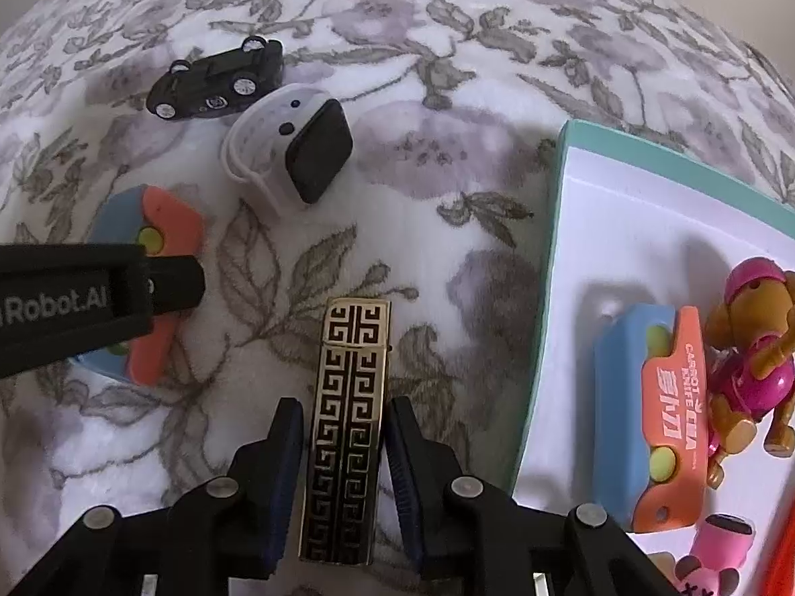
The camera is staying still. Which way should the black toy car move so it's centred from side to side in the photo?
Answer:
Right
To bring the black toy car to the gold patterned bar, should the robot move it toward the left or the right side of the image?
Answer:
Right
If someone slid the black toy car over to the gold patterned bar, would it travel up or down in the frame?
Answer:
Down
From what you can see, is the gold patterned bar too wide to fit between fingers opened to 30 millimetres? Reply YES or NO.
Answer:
NO
